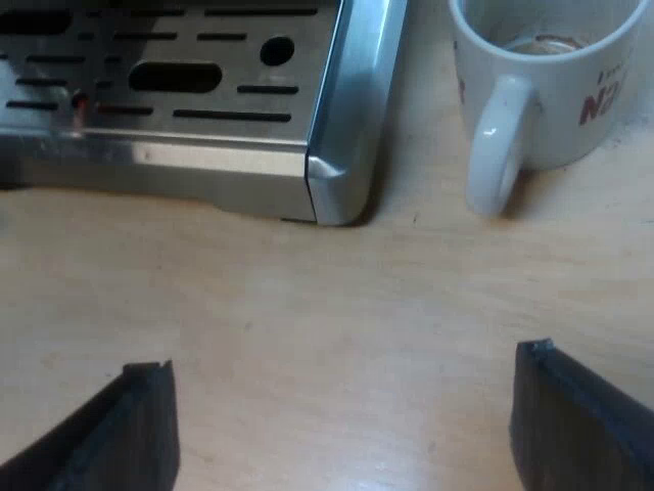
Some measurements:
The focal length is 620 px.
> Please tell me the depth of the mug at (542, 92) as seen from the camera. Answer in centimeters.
26.6 cm.
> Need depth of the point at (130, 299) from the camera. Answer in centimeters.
36.6 cm.
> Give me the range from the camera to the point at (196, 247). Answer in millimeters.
367 mm.
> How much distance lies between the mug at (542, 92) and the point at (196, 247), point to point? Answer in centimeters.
20.7 cm.
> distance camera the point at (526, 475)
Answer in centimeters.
11.0 cm.
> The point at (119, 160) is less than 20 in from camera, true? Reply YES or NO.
YES.
